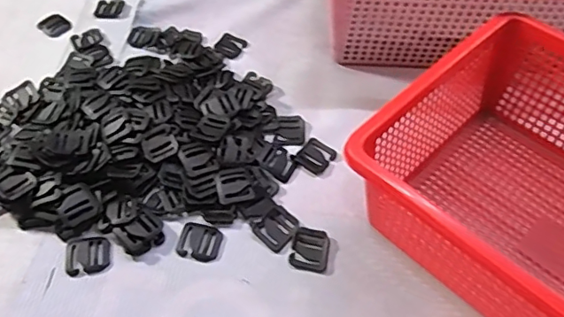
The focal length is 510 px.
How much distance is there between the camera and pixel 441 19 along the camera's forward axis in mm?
497

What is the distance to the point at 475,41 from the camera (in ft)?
1.451

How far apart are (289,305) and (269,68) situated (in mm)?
267

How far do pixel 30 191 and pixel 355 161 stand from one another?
0.268 meters

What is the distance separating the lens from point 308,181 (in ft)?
1.533

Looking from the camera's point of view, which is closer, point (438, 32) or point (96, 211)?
point (96, 211)

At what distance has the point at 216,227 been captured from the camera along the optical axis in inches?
17.03

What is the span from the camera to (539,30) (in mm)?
462

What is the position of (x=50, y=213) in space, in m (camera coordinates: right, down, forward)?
(-0.192, 0.046, 0.420)

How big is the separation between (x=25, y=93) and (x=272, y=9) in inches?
11.68

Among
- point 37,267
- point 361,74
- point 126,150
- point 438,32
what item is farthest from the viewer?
point 361,74

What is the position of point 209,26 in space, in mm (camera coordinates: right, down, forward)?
(-85, -154, 593)

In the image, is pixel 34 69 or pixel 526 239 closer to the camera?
pixel 526 239

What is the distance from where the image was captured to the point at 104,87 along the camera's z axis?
1.651 ft

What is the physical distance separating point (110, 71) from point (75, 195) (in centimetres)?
16.1

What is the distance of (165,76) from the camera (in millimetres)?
520

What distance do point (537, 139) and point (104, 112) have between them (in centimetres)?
41.4

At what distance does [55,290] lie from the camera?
39.3cm

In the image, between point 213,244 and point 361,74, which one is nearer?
point 213,244

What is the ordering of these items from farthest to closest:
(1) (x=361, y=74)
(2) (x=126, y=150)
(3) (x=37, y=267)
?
1. (1) (x=361, y=74)
2. (2) (x=126, y=150)
3. (3) (x=37, y=267)

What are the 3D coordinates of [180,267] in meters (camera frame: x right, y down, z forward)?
(-0.082, 0.088, 0.412)

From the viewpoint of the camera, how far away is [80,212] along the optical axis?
418 millimetres

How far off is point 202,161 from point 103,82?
14.7 cm
